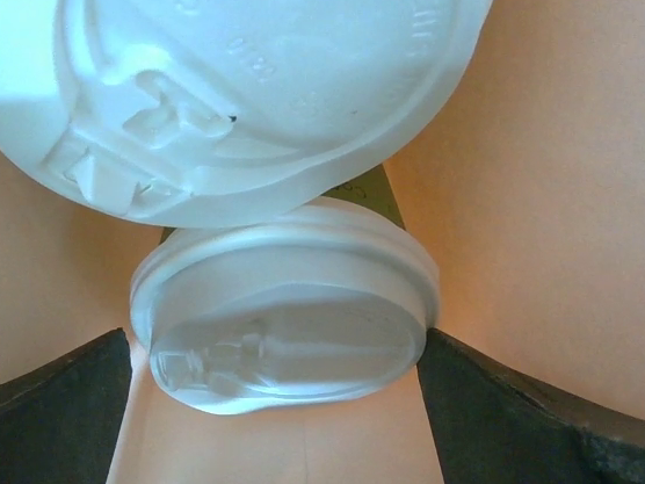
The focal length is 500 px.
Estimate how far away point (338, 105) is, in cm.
9.0
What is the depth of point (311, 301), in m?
0.120
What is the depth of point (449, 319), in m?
0.176
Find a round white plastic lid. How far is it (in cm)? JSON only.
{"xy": [285, 305], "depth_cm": 12.1}
